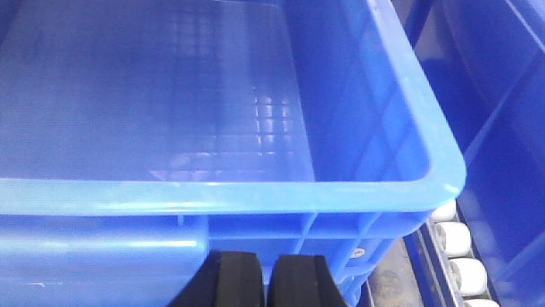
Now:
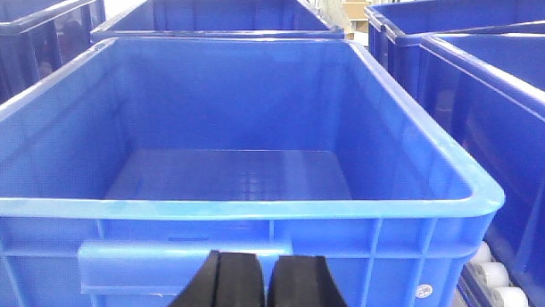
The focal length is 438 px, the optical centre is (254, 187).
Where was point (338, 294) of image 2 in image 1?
on the gripper
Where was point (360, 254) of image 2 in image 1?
[289, 235]
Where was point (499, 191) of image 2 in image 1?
[461, 167]
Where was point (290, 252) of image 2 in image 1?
[204, 243]
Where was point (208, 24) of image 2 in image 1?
out of view
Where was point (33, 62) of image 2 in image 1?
out of view
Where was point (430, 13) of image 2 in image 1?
out of view
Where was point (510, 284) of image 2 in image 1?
hidden
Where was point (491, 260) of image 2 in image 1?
hidden
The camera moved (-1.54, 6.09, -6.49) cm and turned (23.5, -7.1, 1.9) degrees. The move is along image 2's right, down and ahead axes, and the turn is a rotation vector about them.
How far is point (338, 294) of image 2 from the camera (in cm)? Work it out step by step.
In image 1: it moves with the camera, so can't triangulate
Depth by eye ≈ 10.2 cm
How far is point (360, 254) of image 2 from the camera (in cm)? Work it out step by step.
In image 1: (289, 235)
Lens distortion: small
Without the rotation = (289, 235) rotated by (-23.5, 7.1, -1.9) degrees = (360, 438)
Parallax in y = 438 − 254 = 184 px
Pixels from centre = 438 − 187 = 251 px
Depth = (focal length × move down − pixels from centre × move ahead) ÷ parallax = (438 × 6.09 − 251 × (-6.49)) ÷ 184 = (2667.42 − (-1628.99)) ÷ 184 = 4296.41 ÷ 184 = 23.4 cm
